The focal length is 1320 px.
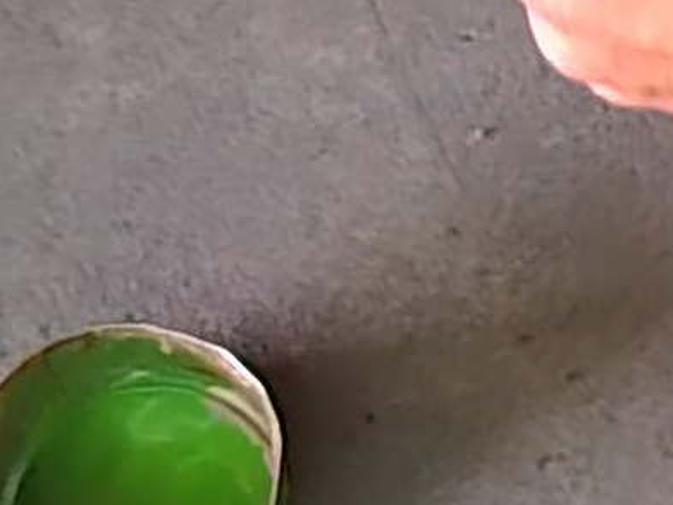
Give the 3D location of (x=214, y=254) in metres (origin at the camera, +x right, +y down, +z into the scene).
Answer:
(-0.048, 0.001, 0.523)

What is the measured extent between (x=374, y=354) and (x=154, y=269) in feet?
0.306

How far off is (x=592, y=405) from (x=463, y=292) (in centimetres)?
6.7

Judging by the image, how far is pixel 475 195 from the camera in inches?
20.92

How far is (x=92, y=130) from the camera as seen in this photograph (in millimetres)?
552

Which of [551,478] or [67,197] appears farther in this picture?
[67,197]

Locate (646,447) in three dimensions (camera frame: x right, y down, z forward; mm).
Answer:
(113, 71, 477)

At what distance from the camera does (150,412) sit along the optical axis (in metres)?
0.496

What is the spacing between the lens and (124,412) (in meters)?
0.495

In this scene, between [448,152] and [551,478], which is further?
[448,152]

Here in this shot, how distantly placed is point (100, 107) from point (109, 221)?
0.179 feet

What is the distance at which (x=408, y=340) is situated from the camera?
503 millimetres

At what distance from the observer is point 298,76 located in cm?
55.7

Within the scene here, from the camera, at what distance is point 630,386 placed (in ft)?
1.602

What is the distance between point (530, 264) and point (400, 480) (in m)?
0.102

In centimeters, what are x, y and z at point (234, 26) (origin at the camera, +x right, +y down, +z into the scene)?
(-4.3, -9.7, 57.2)

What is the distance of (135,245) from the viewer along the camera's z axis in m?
0.526

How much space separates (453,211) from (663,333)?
96 millimetres

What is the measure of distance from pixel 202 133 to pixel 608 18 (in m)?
0.332

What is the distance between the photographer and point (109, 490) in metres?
0.478

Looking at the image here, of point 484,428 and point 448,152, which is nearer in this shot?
point 484,428
